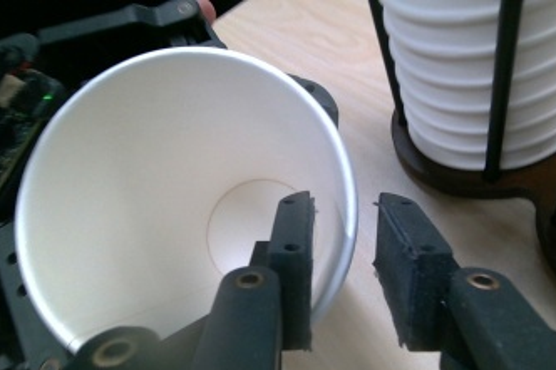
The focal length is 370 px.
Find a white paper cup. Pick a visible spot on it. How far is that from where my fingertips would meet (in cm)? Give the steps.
Where the fingertips would meet: pixel (341, 221), depth ≈ 11.2 cm
White paper cup: pixel (191, 138), depth ≈ 14.4 cm
Forward = object depth − fingertip depth = 14.4 − 11.2 = 3.2 cm
Right of the fingertips ≈ -5.7 cm
Down from the fingertips ≈ -3.1 cm
Total distance = √(forward² + right² + down²) = √(3.2² + (-5.7)² + (-3.1)²) = 7.2 cm
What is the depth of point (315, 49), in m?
0.325
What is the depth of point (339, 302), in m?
0.187
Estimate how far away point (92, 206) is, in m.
0.121
